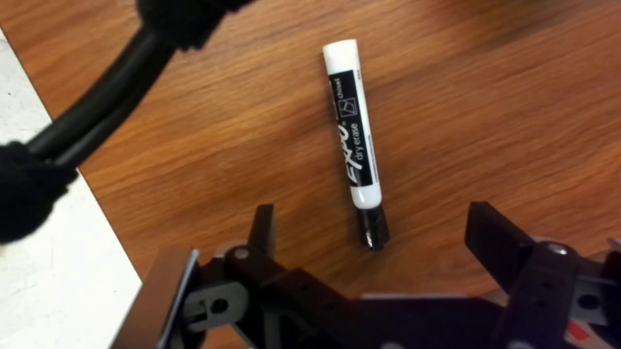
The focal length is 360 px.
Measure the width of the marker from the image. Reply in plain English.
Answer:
I'd say 1.7 centimeters.
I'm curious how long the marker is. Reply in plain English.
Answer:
Around 11.9 centimeters long.
